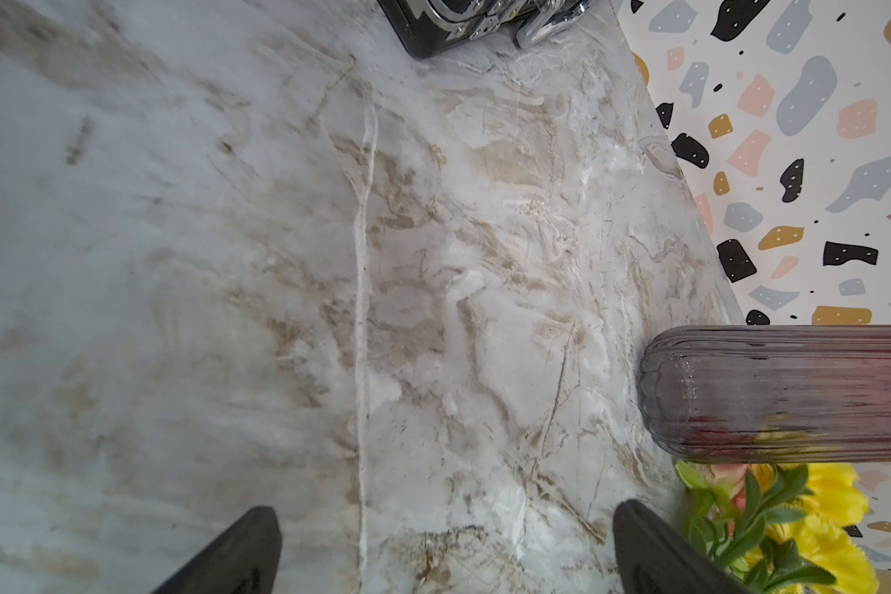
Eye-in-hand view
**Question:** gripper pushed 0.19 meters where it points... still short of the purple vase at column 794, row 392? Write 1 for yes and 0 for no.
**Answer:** 0

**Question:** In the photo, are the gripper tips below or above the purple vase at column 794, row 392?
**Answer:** below

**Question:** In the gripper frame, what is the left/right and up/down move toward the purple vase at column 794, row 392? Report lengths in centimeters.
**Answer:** 21.3 right; 4.3 down

